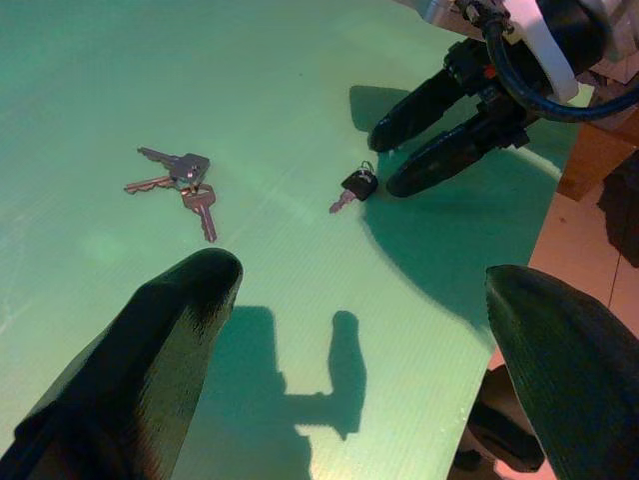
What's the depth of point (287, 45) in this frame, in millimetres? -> 337 millimetres.
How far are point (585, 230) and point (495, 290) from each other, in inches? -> 40.1 inches.
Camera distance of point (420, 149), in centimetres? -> 24.8 centimetres.
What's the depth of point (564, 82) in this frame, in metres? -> 0.187 metres.
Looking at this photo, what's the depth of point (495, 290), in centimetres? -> 9.7 centimetres.
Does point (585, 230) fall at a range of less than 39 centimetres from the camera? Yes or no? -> No.
